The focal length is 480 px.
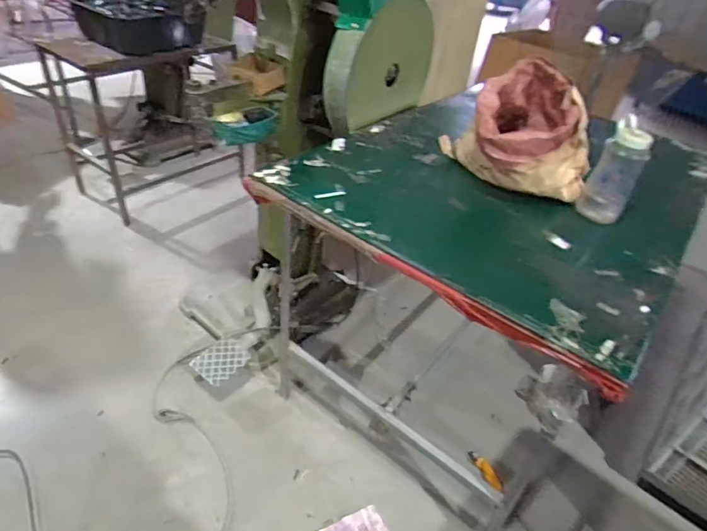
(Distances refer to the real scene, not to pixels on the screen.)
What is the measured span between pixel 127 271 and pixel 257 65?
1.12 m

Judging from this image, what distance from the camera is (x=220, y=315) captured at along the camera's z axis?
5.763 ft

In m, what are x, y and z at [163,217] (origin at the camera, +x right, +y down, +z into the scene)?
(-0.923, -0.231, 2.323)

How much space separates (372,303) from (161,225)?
1.09 metres

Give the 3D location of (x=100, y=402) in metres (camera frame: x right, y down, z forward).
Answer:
(-0.806, 0.434, 1.523)

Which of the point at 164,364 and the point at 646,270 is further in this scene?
the point at 164,364

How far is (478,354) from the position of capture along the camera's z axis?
169.2 cm

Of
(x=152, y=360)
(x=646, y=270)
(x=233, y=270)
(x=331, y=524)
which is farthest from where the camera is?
(x=233, y=270)

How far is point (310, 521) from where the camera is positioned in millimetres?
1287

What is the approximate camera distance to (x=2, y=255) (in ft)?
6.47

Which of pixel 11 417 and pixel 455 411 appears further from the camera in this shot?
pixel 455 411

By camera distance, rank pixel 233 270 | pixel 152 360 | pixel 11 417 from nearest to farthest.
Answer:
pixel 11 417 < pixel 152 360 < pixel 233 270

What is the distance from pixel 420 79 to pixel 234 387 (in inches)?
46.46

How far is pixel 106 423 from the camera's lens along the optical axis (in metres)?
1.45

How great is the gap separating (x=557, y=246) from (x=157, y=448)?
3.958 ft

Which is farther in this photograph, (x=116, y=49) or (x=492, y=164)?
(x=116, y=49)

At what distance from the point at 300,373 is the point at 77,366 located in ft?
2.53

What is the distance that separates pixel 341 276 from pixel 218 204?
0.81 meters

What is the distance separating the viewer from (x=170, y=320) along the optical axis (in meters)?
1.81

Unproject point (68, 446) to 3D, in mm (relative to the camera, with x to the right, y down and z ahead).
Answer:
(-825, 523, 1384)

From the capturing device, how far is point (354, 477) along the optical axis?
1.40 m

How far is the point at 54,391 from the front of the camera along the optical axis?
1554 mm

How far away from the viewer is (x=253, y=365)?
5.519 feet
